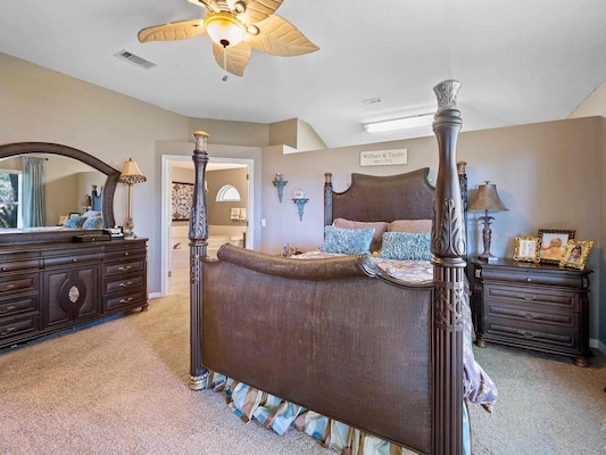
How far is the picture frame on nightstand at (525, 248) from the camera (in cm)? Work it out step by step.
Opposite edges: (526, 235), (526, 262)
Physical span ~ 26.2 cm
Span in the image = 262 - 235 = 27 px
Focal length ~ 310 px
Distance from the camera = focal length * physical span / span in the image = 310 * 26.2 / 27 = 300.8 cm
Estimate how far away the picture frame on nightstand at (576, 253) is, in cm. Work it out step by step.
Opposite edges: (559, 265), (593, 241)
Physical span ~ 36.0 cm
Span in the image = sqrt((593 - 559)**2 + (265 - 241)**2) = 42 px
Distance from the camera = focal length * physical span / span in the image = 310 * 36.0 / 42 = 265.7 cm
